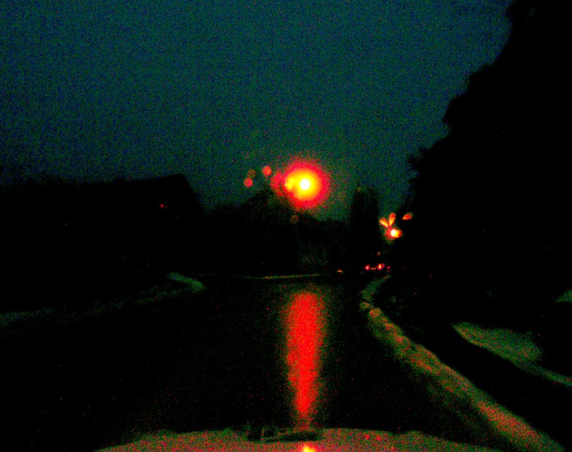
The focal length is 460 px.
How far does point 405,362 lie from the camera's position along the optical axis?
6518mm

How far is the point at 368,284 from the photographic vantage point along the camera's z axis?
26.6 m

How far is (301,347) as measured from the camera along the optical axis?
772cm

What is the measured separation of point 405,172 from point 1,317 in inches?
397

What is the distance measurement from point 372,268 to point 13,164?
38.5 metres

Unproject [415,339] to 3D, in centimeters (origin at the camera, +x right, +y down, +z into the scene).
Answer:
(229, 199, 804)

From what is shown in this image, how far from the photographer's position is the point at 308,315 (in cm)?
1253

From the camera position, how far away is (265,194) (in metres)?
53.1

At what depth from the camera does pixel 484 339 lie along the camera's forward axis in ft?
26.9

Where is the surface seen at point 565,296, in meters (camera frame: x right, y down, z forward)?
(3.88, 0.96, 6.39)

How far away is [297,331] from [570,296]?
5.10m

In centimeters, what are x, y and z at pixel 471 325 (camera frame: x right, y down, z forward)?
(379, 201, 931)

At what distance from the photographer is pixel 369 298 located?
16.8 m

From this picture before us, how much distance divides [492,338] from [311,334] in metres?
3.38

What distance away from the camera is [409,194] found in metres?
12.4

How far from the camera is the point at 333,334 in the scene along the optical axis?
938cm
